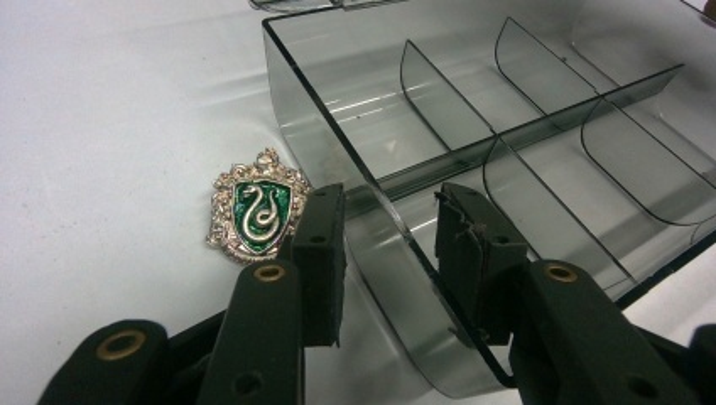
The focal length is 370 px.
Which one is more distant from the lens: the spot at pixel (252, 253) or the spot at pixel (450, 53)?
spot at pixel (450, 53)

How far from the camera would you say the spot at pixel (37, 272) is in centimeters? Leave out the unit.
10.9

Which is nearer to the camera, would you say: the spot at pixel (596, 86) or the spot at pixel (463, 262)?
spot at pixel (463, 262)

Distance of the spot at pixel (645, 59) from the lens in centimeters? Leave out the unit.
18.3

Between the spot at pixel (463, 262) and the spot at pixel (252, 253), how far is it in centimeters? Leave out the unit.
7.1

